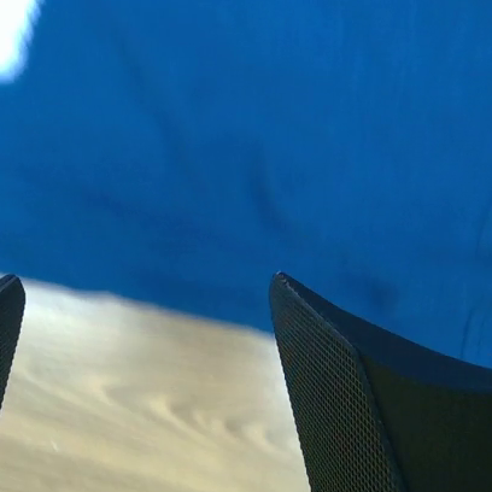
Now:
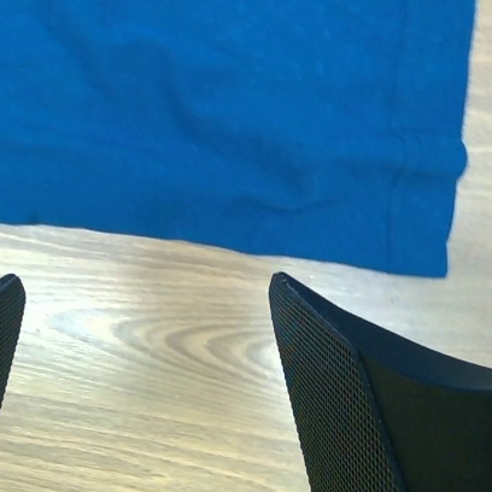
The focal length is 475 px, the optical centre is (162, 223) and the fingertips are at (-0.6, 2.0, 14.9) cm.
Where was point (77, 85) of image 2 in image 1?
[160, 165]
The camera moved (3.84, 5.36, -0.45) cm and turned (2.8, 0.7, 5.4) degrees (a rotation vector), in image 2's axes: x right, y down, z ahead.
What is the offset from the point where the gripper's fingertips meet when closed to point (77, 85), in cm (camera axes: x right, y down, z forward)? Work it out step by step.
Match in image 1: (160, 165)
Lens distortion: small
Corrected for the turn = (160, 165) rotated by (-2.8, -0.7, -5.4) degrees = (150, 189)
Disparity in y = 189 - 85 = 104 px
Pixels from centre = 189 - 223 = -34 px
Depth = (focal length · move down - pixels from centre · move ahead) / disparity = (475 · 5.36 - (-34) · (-0.45)) / 104 = (2546 - 15.3) / 104 = 2530.7 / 104 = 24.3 cm
Right of the camera = (x - centre x) · depth / focal length = (77 - 162) · 24.3 / 475 = -4.3 cm
Down from the camera = (y - centre y) · depth / focal length = (85 - 223) · 24.3 / 475 = -7.1 cm
From the fingertips = (right, down, depth) - fingertips = (-4.3, -7.1, 24.3) - (-0.6, 2.0, 14.9) = (-3.7, -9.1, 9.4) cm
Would the fingertips close on that exact spot? no
